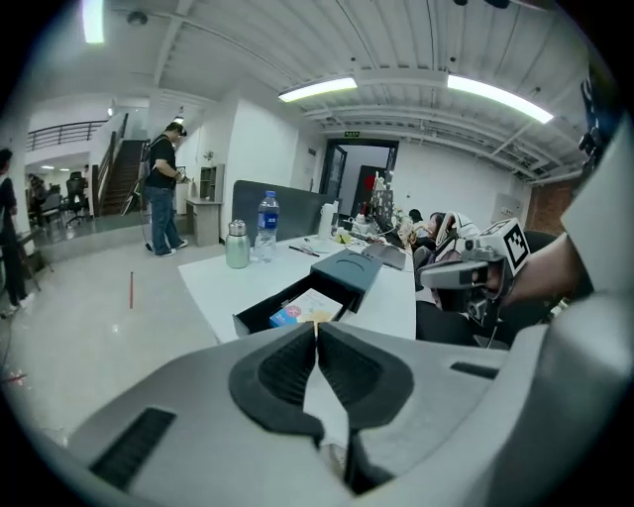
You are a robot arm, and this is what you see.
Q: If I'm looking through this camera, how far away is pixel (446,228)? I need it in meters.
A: 1.089 m
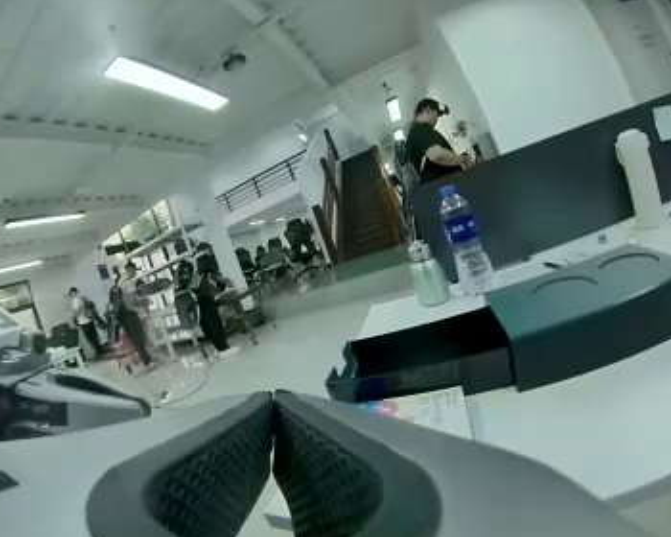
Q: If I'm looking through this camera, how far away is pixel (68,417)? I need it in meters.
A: 0.141 m
